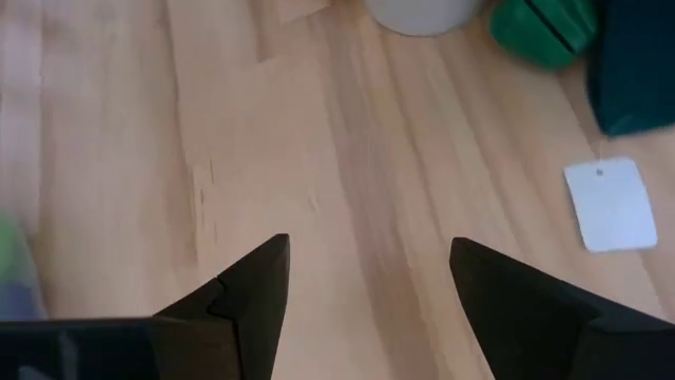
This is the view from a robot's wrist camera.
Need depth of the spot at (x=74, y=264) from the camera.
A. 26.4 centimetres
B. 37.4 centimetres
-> A. 26.4 centimetres
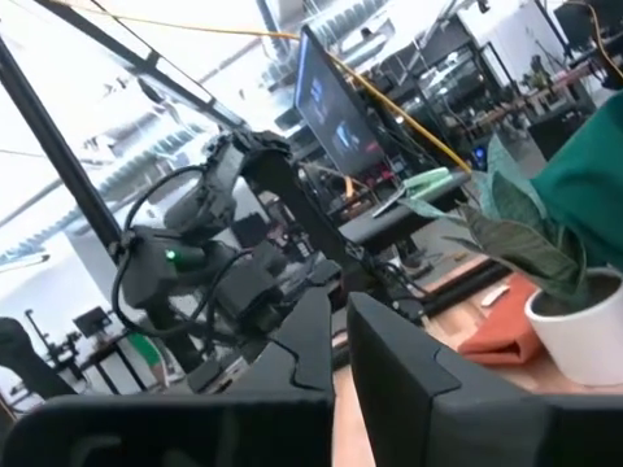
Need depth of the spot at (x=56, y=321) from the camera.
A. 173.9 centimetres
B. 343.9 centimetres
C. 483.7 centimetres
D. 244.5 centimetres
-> C. 483.7 centimetres
